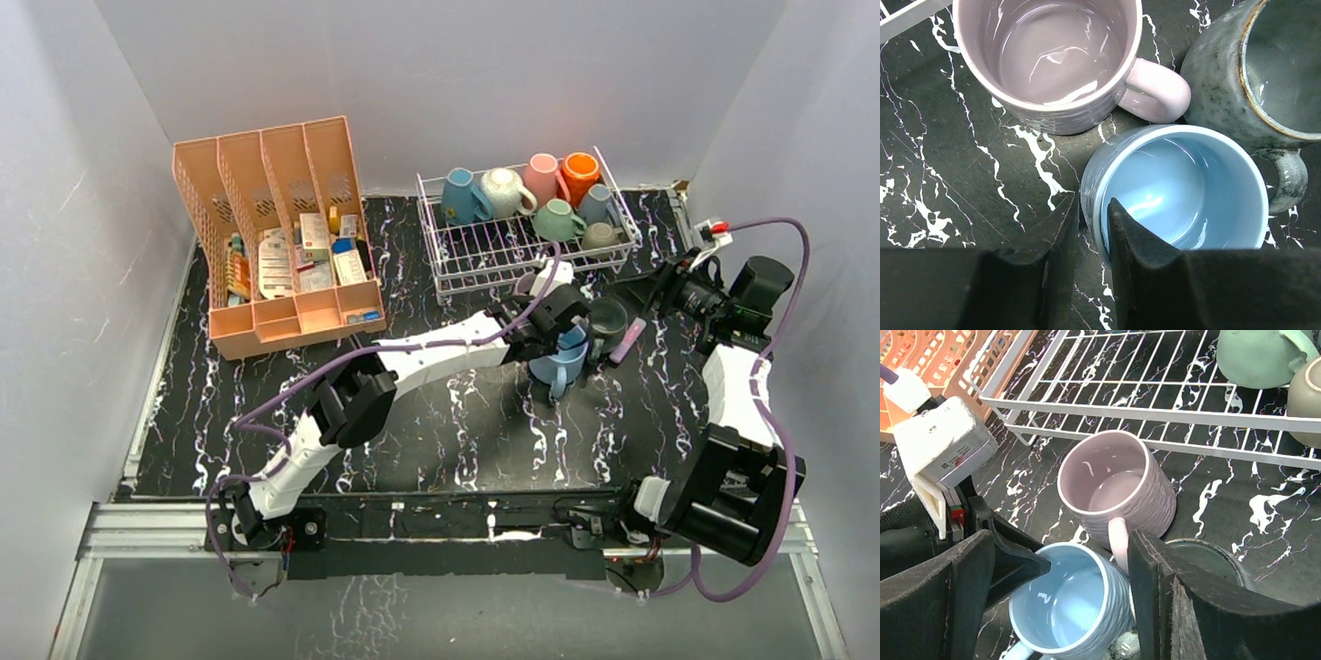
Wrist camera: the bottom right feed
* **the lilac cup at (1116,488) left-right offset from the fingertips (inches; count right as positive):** +2
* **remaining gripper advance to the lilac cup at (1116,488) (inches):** 7
